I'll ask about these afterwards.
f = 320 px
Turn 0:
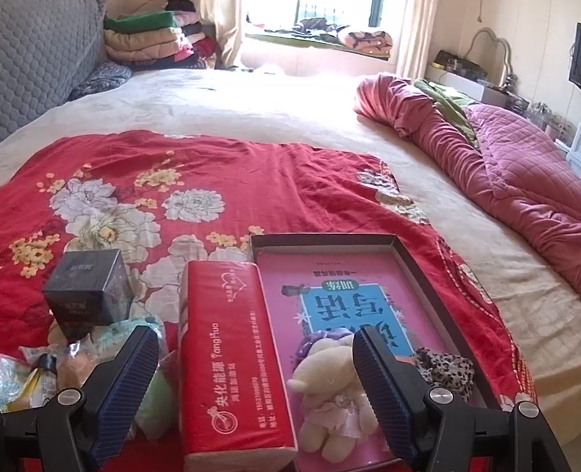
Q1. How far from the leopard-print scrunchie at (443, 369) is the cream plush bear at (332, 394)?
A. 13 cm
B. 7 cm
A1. A

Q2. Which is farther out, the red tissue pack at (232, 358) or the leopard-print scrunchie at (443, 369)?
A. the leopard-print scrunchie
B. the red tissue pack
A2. A

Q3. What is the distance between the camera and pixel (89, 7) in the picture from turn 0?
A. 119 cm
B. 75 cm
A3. A

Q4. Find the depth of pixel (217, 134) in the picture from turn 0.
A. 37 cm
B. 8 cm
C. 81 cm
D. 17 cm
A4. C

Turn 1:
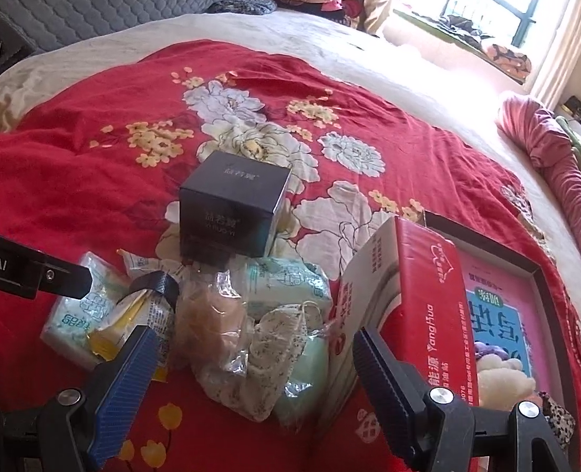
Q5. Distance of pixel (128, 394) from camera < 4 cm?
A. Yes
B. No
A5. B

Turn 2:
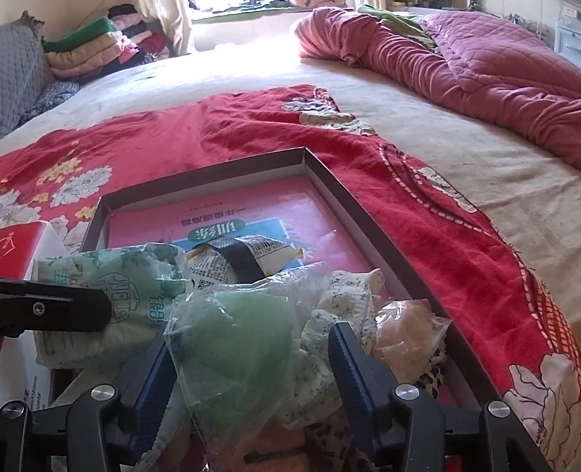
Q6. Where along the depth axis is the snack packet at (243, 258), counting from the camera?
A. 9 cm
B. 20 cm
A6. B

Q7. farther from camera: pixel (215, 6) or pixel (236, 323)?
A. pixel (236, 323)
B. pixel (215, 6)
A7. B

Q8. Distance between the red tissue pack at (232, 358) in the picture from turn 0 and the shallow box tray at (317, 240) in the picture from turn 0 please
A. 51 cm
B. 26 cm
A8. B

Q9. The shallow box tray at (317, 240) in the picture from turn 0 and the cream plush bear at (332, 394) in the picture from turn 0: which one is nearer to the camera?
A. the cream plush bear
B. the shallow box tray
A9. A

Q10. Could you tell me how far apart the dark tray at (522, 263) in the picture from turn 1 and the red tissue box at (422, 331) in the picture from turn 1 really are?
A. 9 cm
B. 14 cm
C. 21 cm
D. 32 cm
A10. D

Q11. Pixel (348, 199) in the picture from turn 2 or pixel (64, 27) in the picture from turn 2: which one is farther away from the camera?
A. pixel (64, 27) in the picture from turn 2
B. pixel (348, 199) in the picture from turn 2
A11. A

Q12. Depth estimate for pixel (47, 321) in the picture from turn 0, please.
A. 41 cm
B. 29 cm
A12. B

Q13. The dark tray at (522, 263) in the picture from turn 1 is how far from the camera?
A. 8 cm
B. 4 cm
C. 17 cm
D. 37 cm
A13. D

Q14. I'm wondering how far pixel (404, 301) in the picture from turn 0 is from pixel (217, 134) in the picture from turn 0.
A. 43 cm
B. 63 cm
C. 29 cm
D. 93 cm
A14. B

